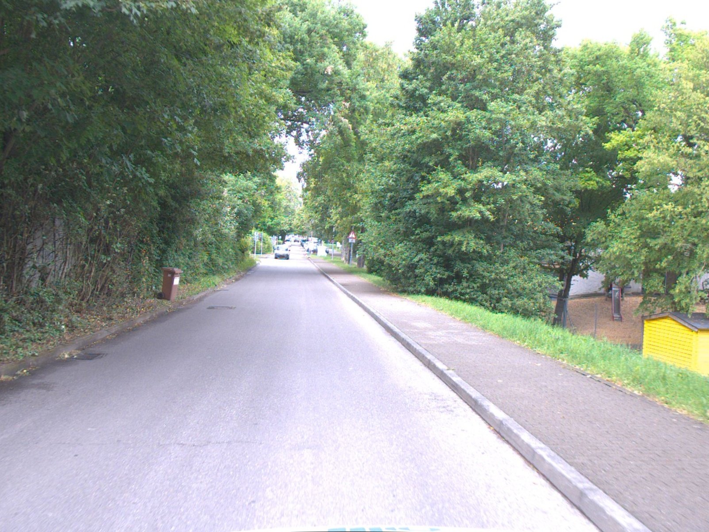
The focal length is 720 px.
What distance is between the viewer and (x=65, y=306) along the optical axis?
13.1 meters

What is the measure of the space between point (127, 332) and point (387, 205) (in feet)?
58.4

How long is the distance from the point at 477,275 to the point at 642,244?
6282 millimetres

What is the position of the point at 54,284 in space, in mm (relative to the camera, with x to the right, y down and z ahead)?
(-5479, 324, 13009)

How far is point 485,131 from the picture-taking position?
25002 mm

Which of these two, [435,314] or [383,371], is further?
[435,314]

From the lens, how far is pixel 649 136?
29498 mm

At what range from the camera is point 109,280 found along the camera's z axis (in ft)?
51.4

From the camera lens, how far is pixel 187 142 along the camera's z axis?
14.9 meters

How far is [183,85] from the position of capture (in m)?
11.0

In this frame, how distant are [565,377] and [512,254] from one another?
1837 cm

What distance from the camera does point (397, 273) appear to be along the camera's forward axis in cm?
3196

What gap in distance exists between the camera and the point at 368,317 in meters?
19.2

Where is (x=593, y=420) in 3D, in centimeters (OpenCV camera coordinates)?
(222, 136, 668)

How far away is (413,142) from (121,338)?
15745 mm

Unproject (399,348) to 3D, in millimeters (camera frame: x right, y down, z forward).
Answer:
(804, 1402, 12761)

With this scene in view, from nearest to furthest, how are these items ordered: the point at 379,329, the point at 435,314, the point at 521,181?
the point at 379,329, the point at 435,314, the point at 521,181

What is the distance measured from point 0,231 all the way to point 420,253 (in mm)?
19522

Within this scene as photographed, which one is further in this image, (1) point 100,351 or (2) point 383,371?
(1) point 100,351

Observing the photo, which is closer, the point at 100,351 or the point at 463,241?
the point at 100,351

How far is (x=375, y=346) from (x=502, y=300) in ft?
50.2

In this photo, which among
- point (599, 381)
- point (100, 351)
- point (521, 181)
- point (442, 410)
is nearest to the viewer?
point (442, 410)

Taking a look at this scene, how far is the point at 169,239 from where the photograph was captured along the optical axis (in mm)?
21700
